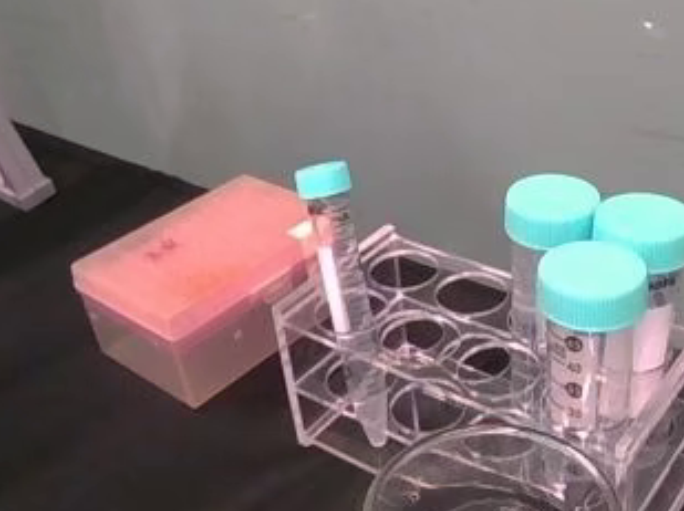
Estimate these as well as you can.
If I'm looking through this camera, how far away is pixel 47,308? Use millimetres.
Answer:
~518 mm
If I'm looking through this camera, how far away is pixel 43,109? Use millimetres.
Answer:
~1364 mm
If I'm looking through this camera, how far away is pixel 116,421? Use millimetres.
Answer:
~429 mm
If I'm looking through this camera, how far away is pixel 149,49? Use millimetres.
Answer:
~1100 mm
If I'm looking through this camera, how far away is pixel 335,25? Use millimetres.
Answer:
~861 mm
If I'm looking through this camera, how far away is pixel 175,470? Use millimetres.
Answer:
~397 mm
